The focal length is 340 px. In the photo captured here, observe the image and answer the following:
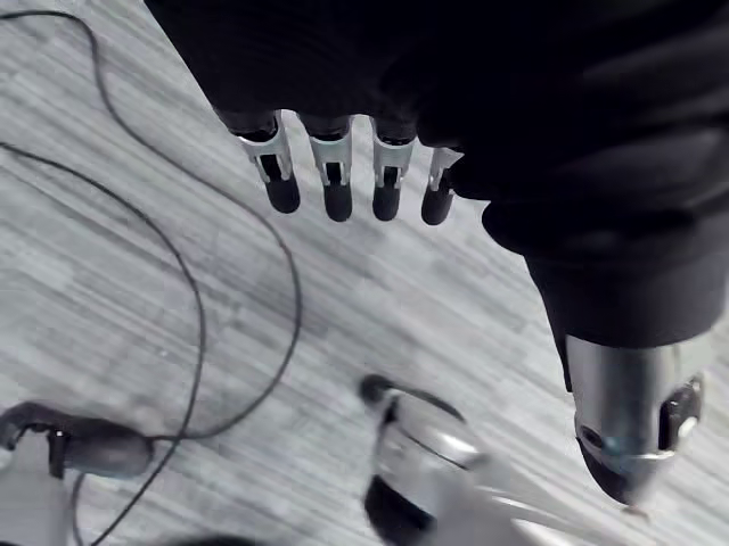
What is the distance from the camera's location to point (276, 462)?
55.6 centimetres

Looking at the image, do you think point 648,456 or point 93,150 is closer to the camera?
point 648,456

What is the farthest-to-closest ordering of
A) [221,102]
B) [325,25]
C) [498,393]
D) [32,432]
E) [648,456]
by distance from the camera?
[498,393] → [32,432] → [648,456] → [221,102] → [325,25]

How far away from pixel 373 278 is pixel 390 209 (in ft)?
1.275

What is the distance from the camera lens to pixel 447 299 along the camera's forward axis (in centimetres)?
63.9

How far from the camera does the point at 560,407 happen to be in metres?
0.677

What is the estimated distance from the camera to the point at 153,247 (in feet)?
1.771

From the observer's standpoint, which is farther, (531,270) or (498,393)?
(498,393)

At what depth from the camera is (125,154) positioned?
54.0 cm

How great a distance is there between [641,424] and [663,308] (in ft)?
0.285

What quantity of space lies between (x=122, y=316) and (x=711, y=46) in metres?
0.655

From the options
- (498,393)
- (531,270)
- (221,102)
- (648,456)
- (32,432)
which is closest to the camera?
(221,102)

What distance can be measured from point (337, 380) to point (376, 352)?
0.082 metres

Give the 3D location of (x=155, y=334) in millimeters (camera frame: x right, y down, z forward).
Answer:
(-343, 80, 534)

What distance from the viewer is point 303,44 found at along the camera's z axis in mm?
67

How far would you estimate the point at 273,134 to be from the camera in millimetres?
136

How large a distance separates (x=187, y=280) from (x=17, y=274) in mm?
235

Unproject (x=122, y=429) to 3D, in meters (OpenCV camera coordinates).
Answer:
(-0.378, 0.217, 0.510)

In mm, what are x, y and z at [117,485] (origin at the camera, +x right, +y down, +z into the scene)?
(-383, 299, 505)

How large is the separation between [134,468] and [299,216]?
0.456m

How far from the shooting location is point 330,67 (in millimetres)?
73

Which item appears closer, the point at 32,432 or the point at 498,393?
the point at 32,432

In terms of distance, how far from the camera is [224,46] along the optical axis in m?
0.070
